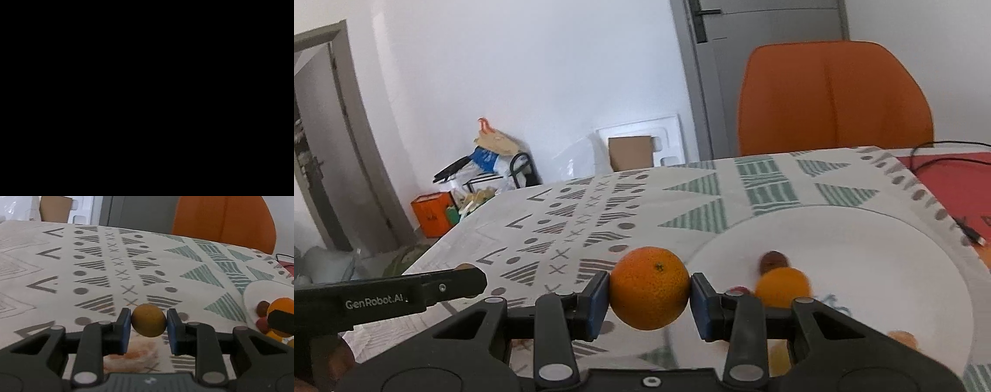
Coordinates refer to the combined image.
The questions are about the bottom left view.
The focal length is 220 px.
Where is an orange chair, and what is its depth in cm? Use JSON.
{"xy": [223, 212], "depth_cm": 81.6}
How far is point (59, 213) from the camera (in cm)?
152.0
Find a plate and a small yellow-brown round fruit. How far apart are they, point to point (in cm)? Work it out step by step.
Plate: at (255, 295), depth: about 31.8 cm
Small yellow-brown round fruit: at (148, 320), depth: about 13.6 cm
Offset in the image plane: about 16.9 cm
Depth offset = 31.8 - 13.6 = 18.2 cm
Distance = sqrt(offset in the image plane^2 + depth offset^2) = sqrt(16.9^2 + 18.2^2) = 24.8 cm
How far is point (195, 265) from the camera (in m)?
0.412
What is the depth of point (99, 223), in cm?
169.6
